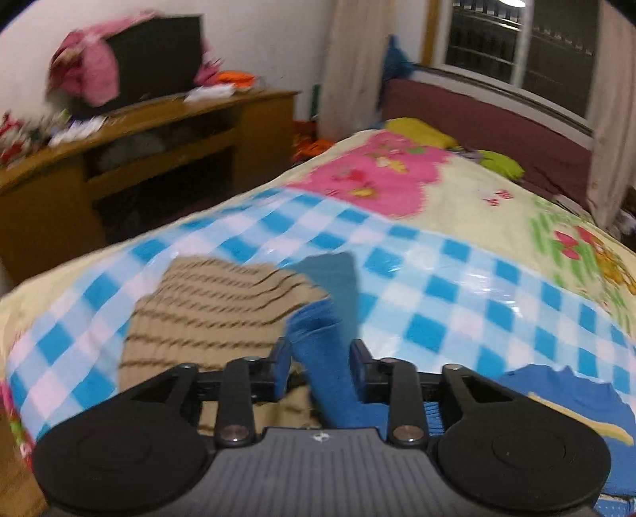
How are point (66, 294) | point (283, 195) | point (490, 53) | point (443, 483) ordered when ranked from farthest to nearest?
1. point (490, 53)
2. point (283, 195)
3. point (66, 294)
4. point (443, 483)

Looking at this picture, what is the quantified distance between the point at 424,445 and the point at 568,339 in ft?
1.805

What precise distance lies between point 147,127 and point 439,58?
2153 millimetres

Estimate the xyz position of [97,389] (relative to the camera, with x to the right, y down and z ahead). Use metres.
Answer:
(-0.272, 0.137, 0.265)

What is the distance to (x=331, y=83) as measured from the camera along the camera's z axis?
1854mm

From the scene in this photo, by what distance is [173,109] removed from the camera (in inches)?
33.45

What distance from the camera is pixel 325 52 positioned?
182.9 centimetres

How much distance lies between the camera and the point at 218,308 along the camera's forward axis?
0.285m

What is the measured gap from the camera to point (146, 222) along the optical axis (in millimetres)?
1065

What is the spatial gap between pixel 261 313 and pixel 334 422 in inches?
4.79

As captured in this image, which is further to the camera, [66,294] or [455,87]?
[455,87]

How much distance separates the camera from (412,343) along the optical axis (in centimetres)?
36.5

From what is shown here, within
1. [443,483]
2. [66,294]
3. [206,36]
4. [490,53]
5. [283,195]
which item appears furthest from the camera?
[490,53]

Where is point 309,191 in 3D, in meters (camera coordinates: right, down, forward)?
(-0.026, -0.206, 0.700)

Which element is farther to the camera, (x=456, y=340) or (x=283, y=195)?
(x=283, y=195)

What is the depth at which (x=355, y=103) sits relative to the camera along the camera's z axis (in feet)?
6.163

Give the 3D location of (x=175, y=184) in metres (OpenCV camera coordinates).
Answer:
(-0.638, -0.402, 1.142)

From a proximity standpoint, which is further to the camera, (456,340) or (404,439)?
(456,340)

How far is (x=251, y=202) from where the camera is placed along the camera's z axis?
634 millimetres

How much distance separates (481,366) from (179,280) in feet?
1.303

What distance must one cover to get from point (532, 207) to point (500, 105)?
133.3cm

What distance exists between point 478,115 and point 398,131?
2.102ft

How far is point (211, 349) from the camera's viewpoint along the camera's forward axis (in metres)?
0.232
